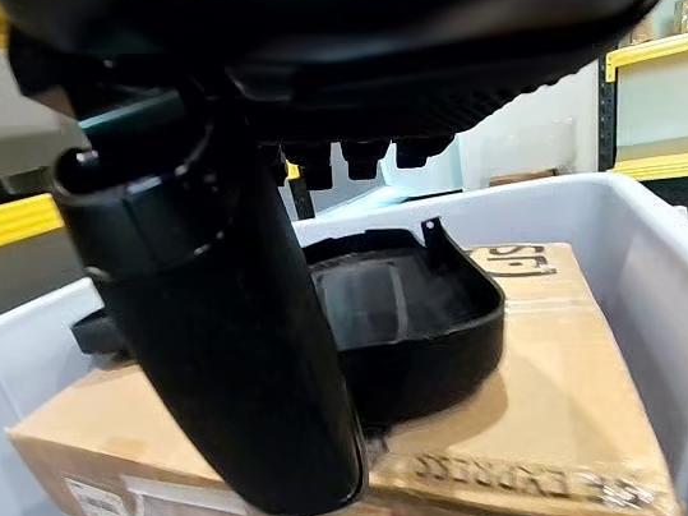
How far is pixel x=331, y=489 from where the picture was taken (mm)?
81 millimeters.
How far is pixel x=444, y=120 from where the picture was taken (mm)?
67 millimeters.
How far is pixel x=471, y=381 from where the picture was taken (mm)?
130 millimeters.
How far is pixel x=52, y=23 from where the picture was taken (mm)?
44 millimeters.
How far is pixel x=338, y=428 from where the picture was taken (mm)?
80 millimeters.
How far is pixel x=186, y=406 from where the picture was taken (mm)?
67 millimeters.
